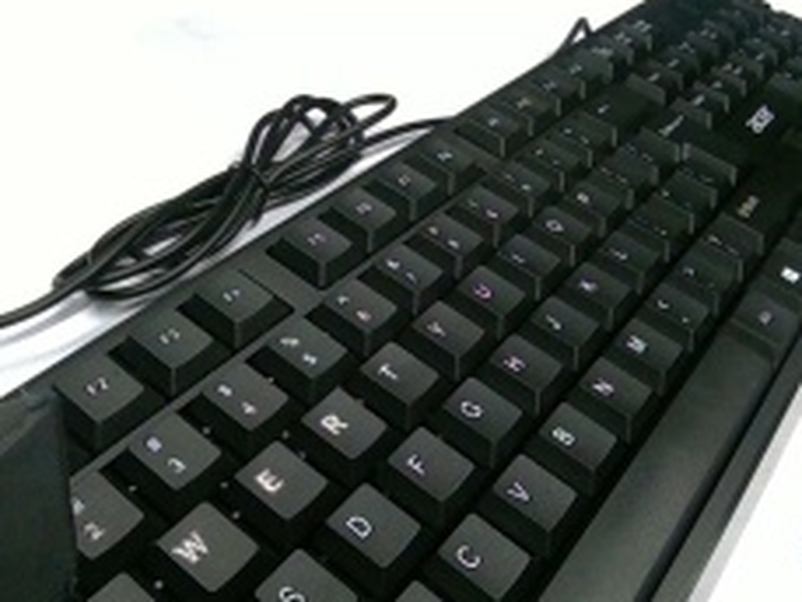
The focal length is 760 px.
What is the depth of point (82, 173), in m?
0.235
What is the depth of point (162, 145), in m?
0.250
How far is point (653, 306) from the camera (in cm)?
19.8
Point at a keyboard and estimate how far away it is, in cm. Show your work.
Pixel: (418, 428)
Endpoints: (166, 292), (700, 569)
Size in pixels = √((700 - 166)² + (569 - 292)²) = 602 px
Actual size ≈ 13.1 cm
Distance from the camera = focal length · actual size / size in pixels = 760 · 13.1 / 602 = 16.5 cm
